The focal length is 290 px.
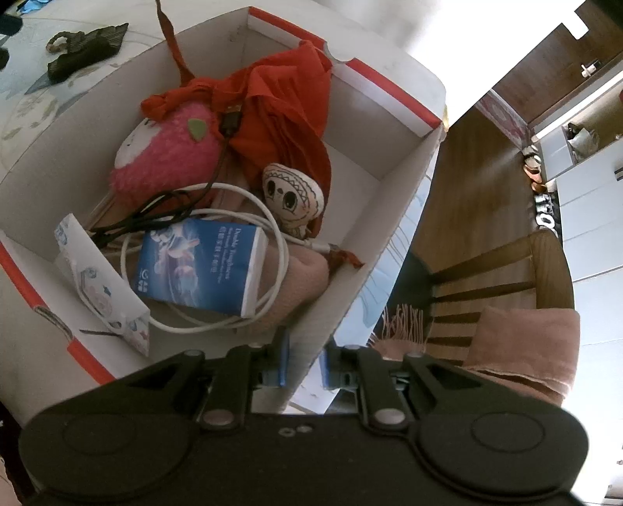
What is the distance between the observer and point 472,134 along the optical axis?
5.188 feet

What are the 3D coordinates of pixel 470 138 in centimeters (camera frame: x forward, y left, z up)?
(155.6, -105.0, 85.1)

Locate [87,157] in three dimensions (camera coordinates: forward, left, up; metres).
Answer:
(0.151, 0.165, 0.080)

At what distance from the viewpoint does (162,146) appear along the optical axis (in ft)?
0.465

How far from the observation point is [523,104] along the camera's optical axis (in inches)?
70.51

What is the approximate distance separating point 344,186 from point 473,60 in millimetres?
1060

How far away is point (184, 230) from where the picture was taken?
0.466ft

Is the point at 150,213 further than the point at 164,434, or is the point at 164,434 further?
the point at 150,213

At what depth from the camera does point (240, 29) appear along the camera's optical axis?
0.183 m

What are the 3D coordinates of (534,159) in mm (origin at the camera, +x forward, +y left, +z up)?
(1680, -1791, 870)

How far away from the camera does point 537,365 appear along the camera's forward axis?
11.26 inches

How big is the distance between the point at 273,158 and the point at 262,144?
1.2 cm

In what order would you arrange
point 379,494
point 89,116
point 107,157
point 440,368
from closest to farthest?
point 379,494, point 440,368, point 89,116, point 107,157

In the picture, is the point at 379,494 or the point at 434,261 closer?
the point at 379,494

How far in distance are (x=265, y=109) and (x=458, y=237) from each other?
1.336 m

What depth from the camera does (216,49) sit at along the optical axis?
0.636 feet

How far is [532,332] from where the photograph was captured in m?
0.312

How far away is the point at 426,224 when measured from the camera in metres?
1.217

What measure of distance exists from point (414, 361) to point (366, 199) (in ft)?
0.660

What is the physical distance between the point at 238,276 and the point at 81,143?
0.154 m

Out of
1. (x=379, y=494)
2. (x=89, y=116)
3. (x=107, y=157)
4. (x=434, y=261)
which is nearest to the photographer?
(x=379, y=494)

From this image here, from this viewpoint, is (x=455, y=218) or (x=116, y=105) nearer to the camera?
(x=116, y=105)

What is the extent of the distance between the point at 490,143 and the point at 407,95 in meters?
2.042
